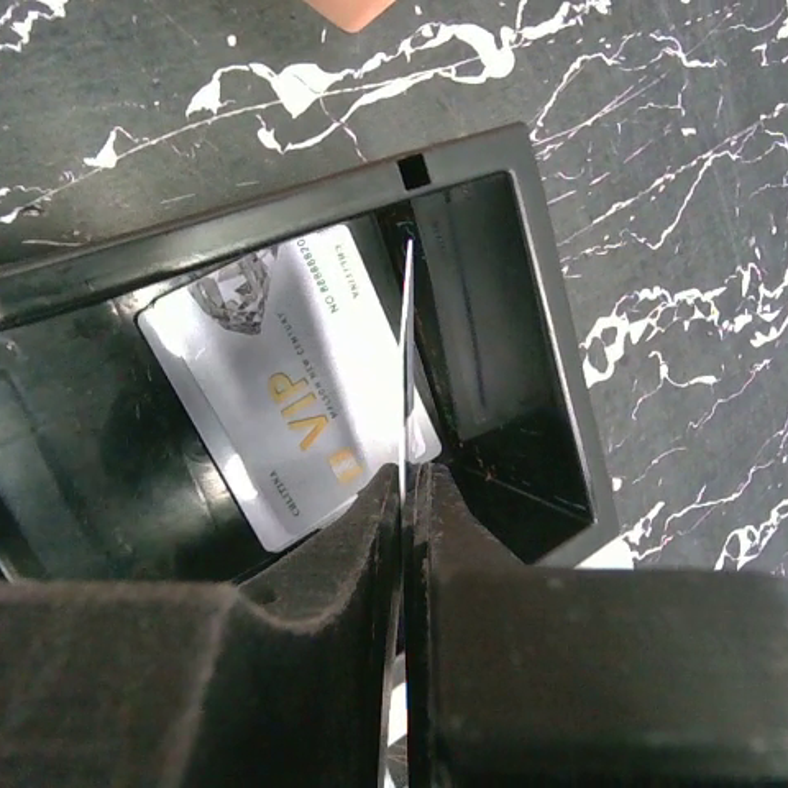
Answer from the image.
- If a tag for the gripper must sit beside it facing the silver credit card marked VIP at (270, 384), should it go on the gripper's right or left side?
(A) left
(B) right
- (A) left
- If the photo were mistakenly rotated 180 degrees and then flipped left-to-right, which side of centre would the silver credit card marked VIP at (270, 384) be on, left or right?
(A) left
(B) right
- (A) left
